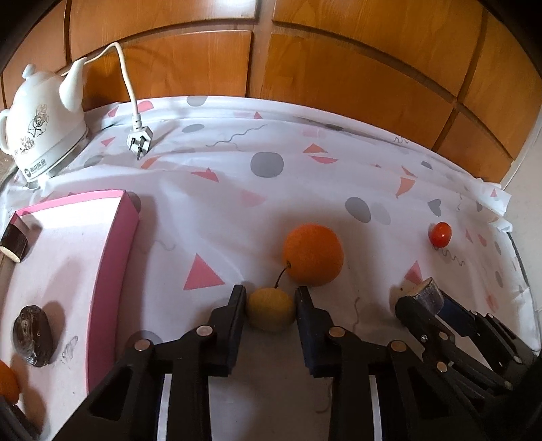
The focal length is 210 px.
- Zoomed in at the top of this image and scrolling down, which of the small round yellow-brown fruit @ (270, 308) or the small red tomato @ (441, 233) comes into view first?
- the small red tomato
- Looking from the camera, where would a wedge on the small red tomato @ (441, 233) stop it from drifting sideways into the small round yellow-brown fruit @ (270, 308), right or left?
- left
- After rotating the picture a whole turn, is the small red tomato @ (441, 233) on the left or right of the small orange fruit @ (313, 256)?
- right
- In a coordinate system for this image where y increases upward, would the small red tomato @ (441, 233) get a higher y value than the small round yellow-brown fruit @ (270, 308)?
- yes
